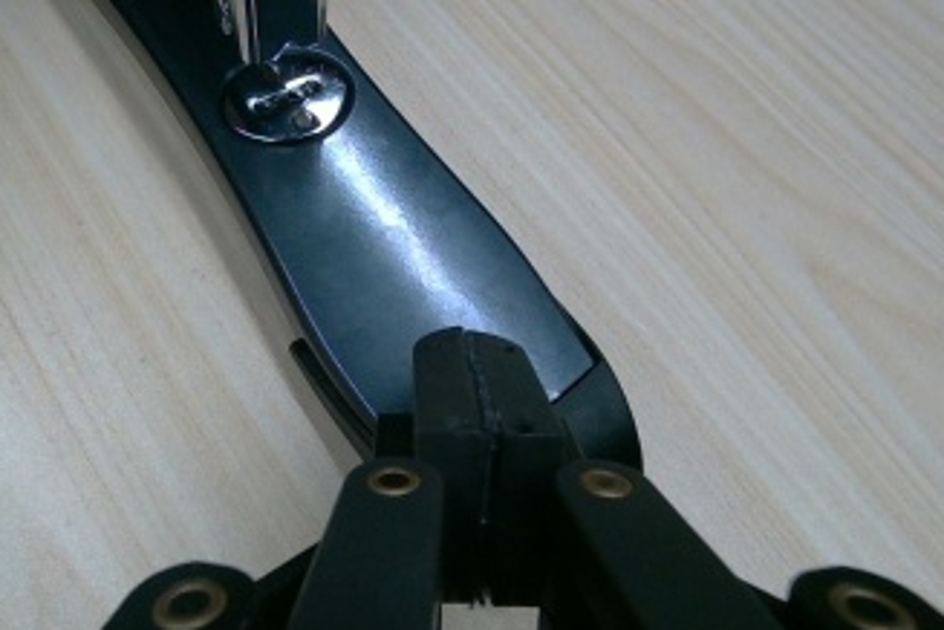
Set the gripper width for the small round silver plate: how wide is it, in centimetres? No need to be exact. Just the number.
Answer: 3
